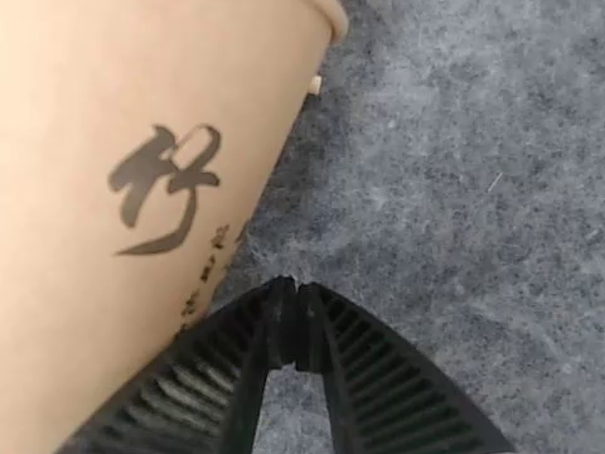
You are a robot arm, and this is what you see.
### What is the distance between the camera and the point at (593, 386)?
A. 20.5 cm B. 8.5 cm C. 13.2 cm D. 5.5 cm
C.

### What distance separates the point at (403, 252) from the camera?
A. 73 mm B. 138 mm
B.

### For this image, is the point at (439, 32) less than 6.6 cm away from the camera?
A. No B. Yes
A.

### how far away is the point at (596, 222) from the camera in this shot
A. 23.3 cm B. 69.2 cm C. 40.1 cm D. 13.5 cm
D.

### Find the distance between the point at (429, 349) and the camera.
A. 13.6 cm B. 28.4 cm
A.

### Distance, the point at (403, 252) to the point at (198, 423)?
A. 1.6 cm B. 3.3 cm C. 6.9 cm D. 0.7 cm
C.

